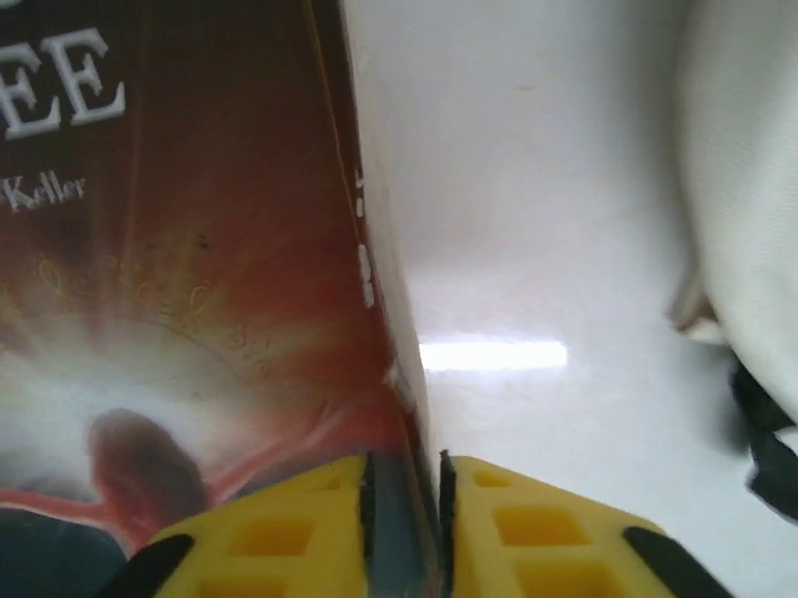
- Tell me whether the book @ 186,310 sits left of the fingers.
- Yes
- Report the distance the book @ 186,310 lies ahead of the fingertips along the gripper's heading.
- 25 millimeters more.
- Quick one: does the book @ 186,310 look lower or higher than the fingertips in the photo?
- The book @ 186,310 is higher in the photo.
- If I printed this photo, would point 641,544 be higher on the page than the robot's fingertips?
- No.
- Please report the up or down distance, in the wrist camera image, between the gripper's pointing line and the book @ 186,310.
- 23 millimeters up relative to the gripper axis.
